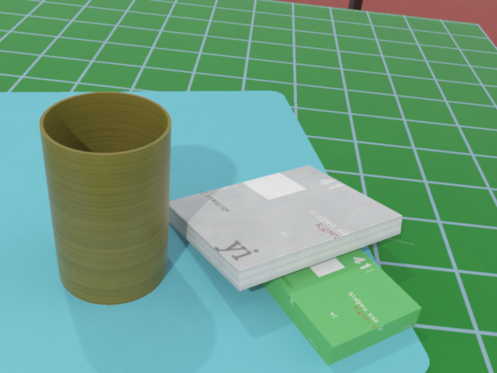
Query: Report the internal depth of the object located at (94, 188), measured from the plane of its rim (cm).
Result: 7.9
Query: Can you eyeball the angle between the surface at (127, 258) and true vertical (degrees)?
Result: 0
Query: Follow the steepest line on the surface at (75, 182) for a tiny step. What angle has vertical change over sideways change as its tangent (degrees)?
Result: 90
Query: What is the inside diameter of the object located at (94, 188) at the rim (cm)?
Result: 5.0
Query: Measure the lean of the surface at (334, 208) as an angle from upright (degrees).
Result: 78
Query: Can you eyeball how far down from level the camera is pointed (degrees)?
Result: 35
